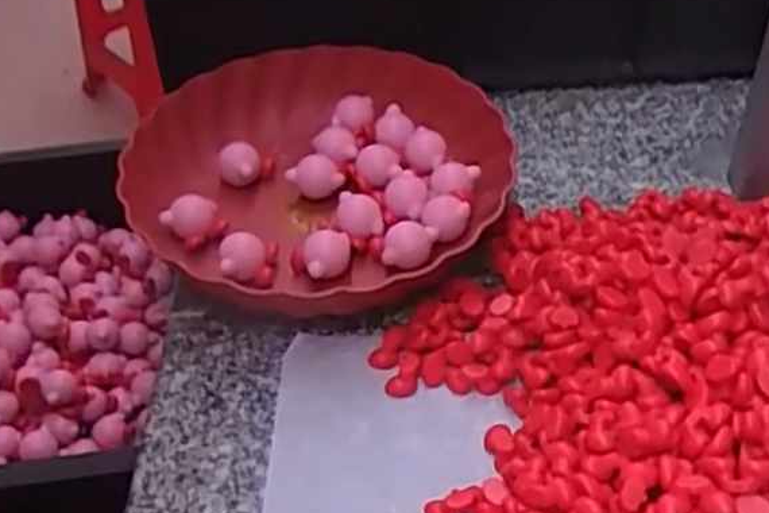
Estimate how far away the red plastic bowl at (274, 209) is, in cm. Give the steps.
Opposite edges: (116, 182), (512, 182)
Real size ≈ 26.0 cm
Size in the image = 512 − 116 = 396 px
Focal length ≈ 920 px
Distance from the camera = focal length × real size ÷ size in the image = 920 × 26.0 ÷ 396 = 60.4 cm
